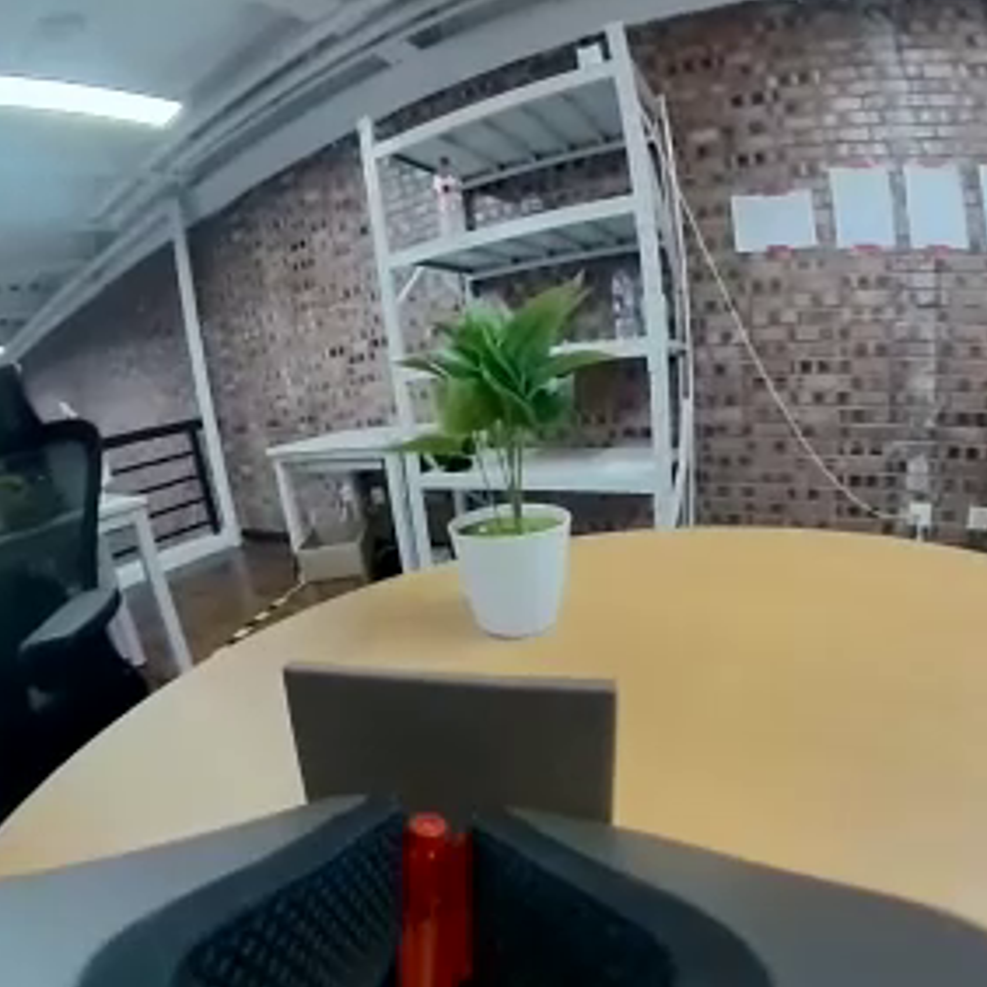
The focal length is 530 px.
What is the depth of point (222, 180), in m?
2.801
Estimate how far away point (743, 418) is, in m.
1.816
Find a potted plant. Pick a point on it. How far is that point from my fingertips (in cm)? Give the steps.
Where the fingertips would meet: pixel (420, 797), depth ≈ 10.7 cm
Potted plant: pixel (502, 369), depth ≈ 39.5 cm
Ahead = object depth - fingertip depth = 39.5 - 10.7 = 28.8 cm
Right of the fingertips ≈ 4.5 cm
Down from the fingertips ≈ -19.3 cm
Straight-line distance = sqrt(ahead^2 + right^2 + down^2) = sqrt(28.8^2 + 4.5^2 + (-19.3)^2) = 35.0 cm
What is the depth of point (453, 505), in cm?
251.7
